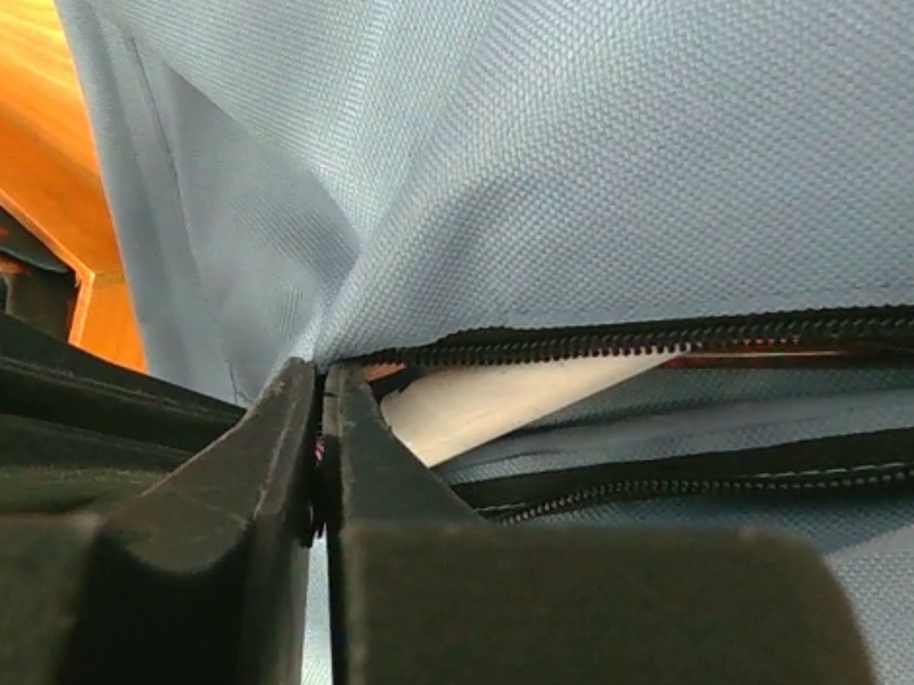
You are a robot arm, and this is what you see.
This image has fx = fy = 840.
Query: Should the TCP slide left or right to align with the bag at column 567, row 84? Tell me briefly.
Result: Horizontally, the bag at column 567, row 84 is offset from the gripper to the right.
Query: From where this photo was taken, how far away is the bag at column 567, row 84? Tell me briefly.
Result: From the lens, the bag at column 567, row 84 is about 12.3 centimeters away.
